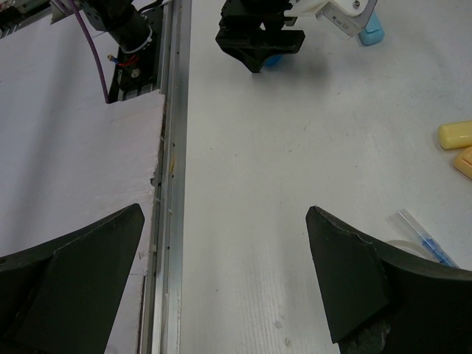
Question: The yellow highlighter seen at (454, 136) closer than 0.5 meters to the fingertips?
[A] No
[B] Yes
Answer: B

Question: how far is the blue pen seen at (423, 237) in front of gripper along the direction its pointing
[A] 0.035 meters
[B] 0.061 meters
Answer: A

